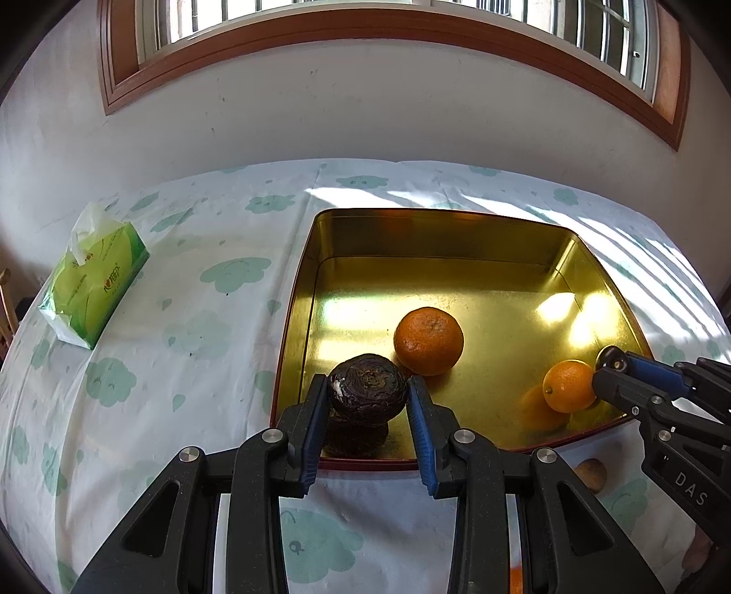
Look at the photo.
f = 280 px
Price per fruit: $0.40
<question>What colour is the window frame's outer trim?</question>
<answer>The window's outer trim is reddish-brown.</answer>
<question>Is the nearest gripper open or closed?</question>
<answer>Partly open, around something round</answer>
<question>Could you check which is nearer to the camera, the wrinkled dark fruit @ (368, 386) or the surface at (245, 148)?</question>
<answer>the wrinkled dark fruit @ (368, 386)</answer>
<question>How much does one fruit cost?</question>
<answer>One fruit costs $0.40.</answer>
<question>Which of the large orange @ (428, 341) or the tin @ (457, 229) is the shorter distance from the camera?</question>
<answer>the large orange</answer>
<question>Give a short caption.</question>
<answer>Robot grippers work with round fruit at a shiny tray on a covered table.</answer>
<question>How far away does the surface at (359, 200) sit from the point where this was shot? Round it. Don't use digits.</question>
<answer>thirty-one centimetres</answer>
